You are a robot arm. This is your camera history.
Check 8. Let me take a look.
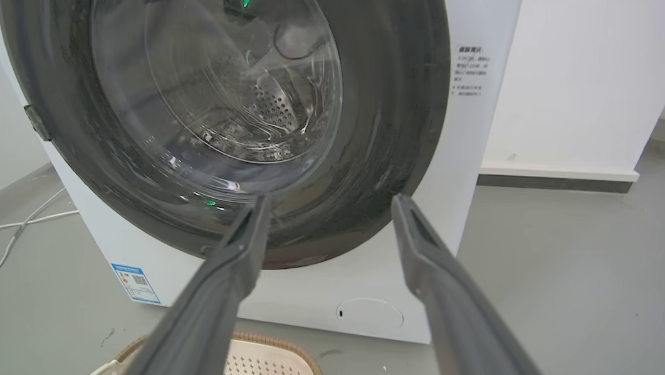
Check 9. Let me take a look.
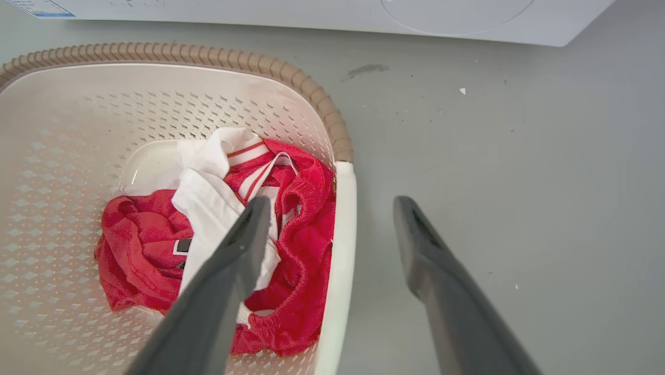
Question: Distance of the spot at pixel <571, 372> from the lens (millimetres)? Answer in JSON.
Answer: {"result_mm": 271}

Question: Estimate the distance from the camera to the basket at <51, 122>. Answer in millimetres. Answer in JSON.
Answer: {"result_mm": 270}

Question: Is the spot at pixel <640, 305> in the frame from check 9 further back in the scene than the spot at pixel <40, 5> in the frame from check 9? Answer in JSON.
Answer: {"result": false}

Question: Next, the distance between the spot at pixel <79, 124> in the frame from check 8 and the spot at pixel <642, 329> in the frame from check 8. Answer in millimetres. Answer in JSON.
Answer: {"result_mm": 992}

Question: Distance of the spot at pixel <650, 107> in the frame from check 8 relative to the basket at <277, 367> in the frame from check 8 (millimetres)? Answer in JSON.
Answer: {"result_mm": 1107}

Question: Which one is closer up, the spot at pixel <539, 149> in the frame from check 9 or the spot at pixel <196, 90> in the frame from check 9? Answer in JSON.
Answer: {"result": "spot at pixel <196, 90> in the frame from check 9"}

